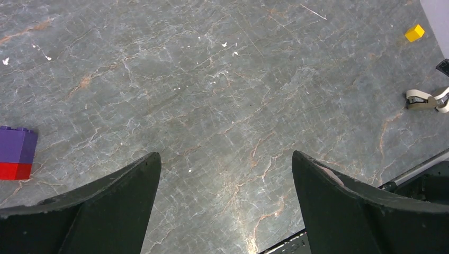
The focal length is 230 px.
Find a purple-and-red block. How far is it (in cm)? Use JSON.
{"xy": [16, 153], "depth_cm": 26.3}
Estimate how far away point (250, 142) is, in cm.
38.9
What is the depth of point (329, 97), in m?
0.458
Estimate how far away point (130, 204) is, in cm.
10.2
